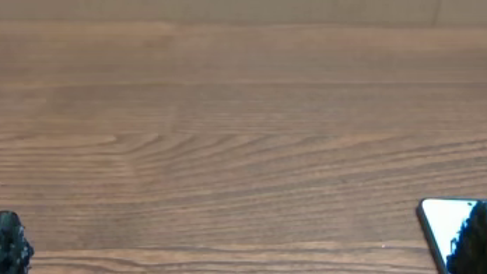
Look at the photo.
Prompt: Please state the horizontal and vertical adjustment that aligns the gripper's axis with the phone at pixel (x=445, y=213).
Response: The gripper should go 14.1 cm to the right and 15.8 cm down.

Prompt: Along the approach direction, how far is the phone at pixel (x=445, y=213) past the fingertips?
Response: 17.7 cm or so.

